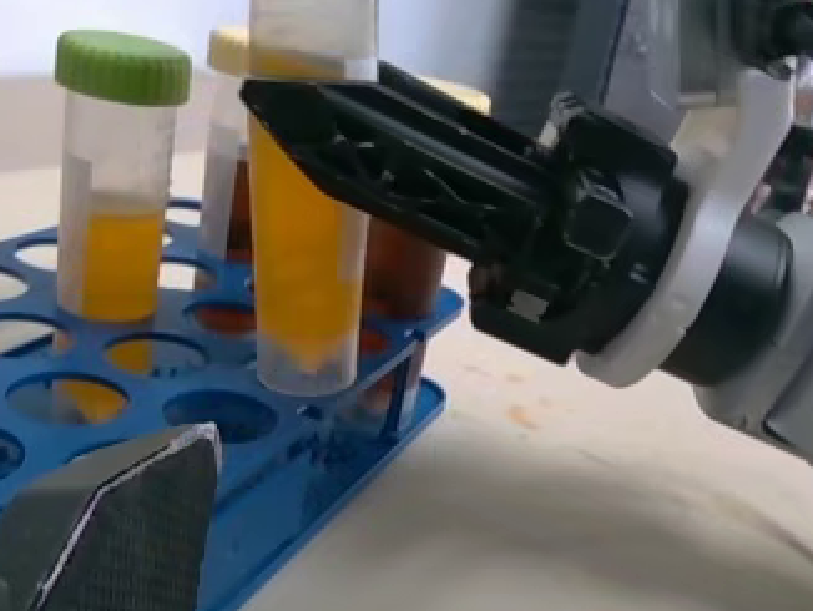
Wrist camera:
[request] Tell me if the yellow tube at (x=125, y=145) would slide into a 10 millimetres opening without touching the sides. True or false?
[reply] False
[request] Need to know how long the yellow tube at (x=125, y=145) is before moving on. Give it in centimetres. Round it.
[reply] About 8 centimetres
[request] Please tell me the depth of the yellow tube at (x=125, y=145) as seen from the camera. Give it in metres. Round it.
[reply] About 0.26 metres
